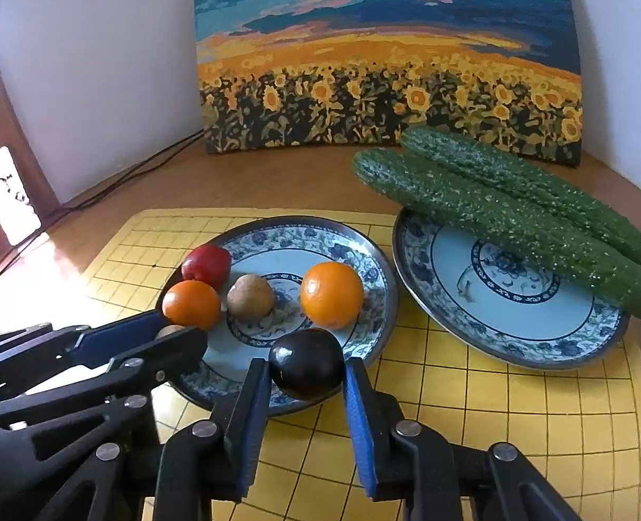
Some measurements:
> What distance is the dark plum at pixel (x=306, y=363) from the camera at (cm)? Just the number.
11.0
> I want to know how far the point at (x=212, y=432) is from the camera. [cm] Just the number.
7.0
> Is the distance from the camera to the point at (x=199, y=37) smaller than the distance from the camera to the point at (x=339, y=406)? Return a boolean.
false
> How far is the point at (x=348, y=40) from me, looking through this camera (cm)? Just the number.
31.0
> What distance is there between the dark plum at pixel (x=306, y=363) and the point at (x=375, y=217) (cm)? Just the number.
16.4
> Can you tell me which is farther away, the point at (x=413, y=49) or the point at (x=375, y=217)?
point at (x=413, y=49)
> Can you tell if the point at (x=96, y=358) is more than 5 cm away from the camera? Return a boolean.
true
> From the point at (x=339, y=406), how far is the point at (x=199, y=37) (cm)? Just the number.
45.3
